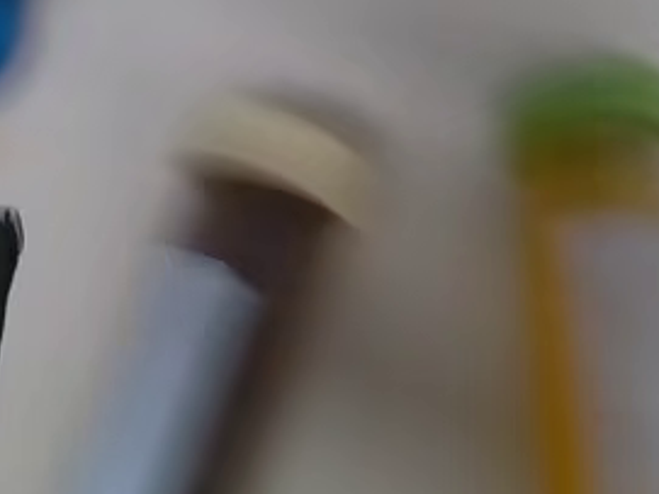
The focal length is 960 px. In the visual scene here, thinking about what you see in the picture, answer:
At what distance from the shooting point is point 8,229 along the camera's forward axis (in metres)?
0.097

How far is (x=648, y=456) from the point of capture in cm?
15.5

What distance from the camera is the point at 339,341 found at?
0.592ft

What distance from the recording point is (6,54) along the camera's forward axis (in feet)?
0.656

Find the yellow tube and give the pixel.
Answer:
(616, 320)

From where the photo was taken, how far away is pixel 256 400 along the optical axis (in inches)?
6.98

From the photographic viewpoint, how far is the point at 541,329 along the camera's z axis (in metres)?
0.169

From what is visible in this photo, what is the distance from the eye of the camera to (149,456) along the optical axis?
5.95 inches

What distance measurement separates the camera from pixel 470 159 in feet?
0.630
